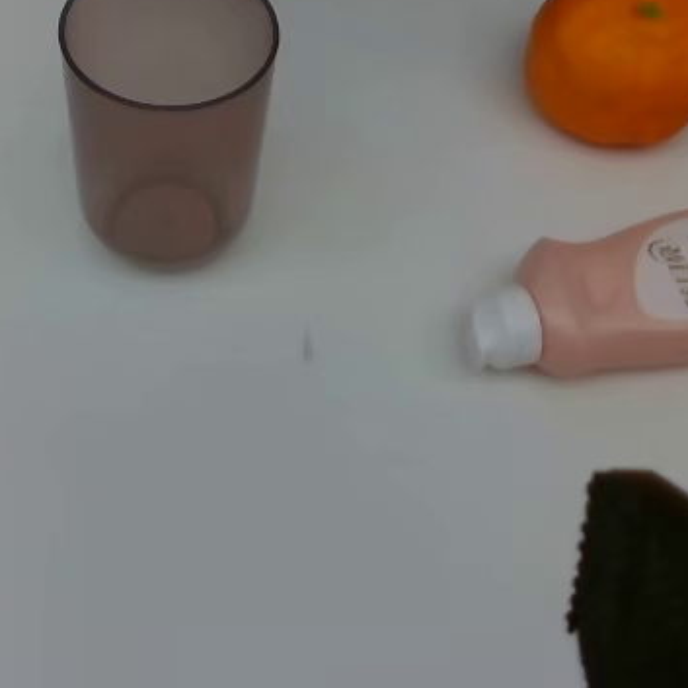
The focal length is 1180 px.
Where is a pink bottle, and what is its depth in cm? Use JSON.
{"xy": [659, 297], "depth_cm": 40.3}
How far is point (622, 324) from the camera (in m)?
0.40
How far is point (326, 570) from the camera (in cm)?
37.7
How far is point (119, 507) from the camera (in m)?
0.39
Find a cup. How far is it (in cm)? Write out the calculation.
Location: (166, 108)
Edge pixels: (68, 96), (264, 129)
Span in pixels = √((264 - 68)² + (129 - 96)²) = 199 px
Actual span ≈ 6.6 cm
Distance from the camera = focal length · actual span / span in pixels = 1180 · 6.6 / 199 = 39.1 cm
